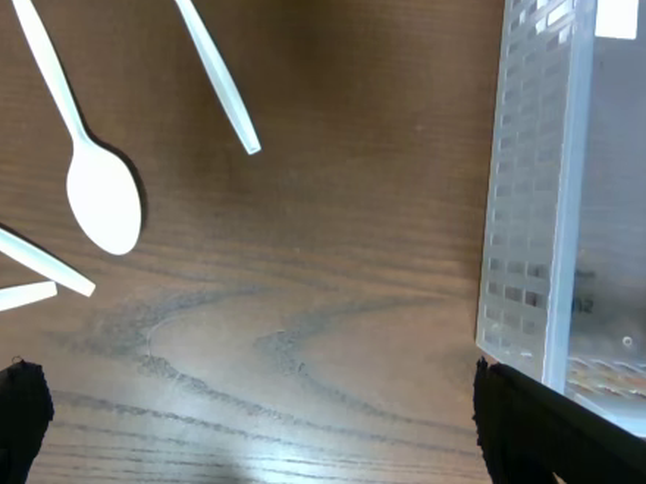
1. What's the depth of the white plastic spoon @ (x=100, y=182) in this frame, in cm? Answer in a sentence.
Along the camera's viewing axis, the white plastic spoon @ (x=100, y=182) is 27.5 cm out.
2. In the direction the gripper is pointing, how far off is the white handle @ (x=3, y=241), in cm? Answer in a sentence.
The remaining forward travel before the fingers are even with the white handle @ (x=3, y=241) is 17.0 cm.
3. If the gripper were to line up with the white plastic spoon @ (x=100, y=182), would it shift left or right? Answer in a sentence.
Relative to the gripper, the white plastic spoon @ (x=100, y=182) is on the left.
4. left/right distance from the fingertips to the white handle @ (x=3, y=241)
I need it in cm. Answer in a sentence.
The lateral shift required before the jaws line up with the white handle @ (x=3, y=241) is 14.7 cm to the left.
